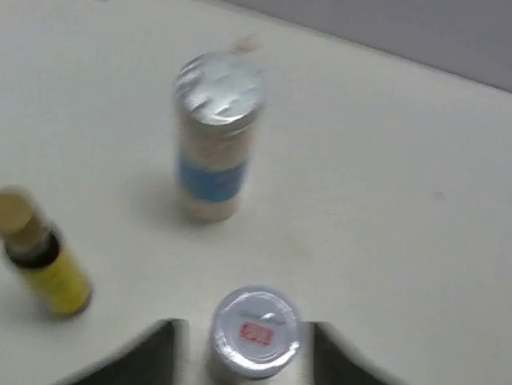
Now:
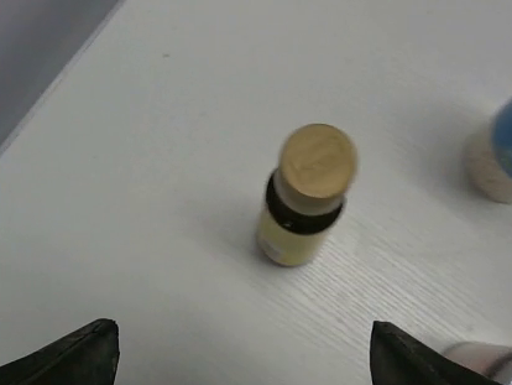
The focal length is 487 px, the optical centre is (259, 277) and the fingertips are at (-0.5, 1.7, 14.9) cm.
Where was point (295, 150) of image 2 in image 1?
out of view
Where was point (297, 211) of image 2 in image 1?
[24, 251]
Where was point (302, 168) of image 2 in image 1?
out of view
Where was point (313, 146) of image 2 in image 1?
out of view
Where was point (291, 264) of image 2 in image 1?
[71, 310]
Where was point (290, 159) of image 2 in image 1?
out of view
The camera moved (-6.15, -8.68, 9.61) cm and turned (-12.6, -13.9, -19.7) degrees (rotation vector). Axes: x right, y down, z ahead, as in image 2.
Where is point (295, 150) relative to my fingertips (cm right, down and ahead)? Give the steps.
Same point in image 1: out of view, so can't triangulate
Depth ≈ 17.1 cm
Right of the camera = (x - centre x) * depth / focal length = (295 - 259) * 17.1 / 487 = 1.3 cm
Down from the camera = (y - centre y) * depth / focal length = (150 - 277) * 17.1 / 487 = -4.5 cm
From the fingertips = (right, down, depth) - fingertips = (1.3, -4.5, 17.1) - (-0.5, 1.7, 14.9) = (1.8, -6.2, 2.2) cm
Between the fingers? no
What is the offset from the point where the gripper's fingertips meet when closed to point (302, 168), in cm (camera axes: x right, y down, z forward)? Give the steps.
Same point in image 1: out of view, so can't triangulate
Depth ≈ 17.0 cm
Right of the camera = (x - centre x) * depth / focal length = (302 - 259) * 17.0 / 487 = 1.5 cm
Down from the camera = (y - centre y) * depth / focal length = (168 - 277) * 17.0 / 487 = -3.8 cm
From the fingertips = (right, down, depth) - fingertips = (1.5, -3.8, 17.0) - (-0.5, 1.7, 14.9) = (2.0, -5.5, 2.1) cm
Between the fingers? no
